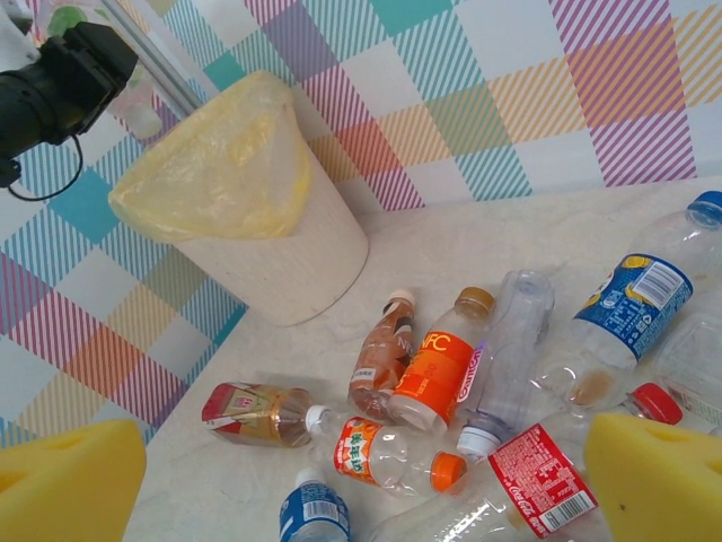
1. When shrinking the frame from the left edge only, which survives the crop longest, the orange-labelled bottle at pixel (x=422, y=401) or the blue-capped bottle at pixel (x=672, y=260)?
the blue-capped bottle
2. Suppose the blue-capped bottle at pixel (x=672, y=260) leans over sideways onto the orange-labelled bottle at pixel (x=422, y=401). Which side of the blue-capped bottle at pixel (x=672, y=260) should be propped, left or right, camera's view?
left
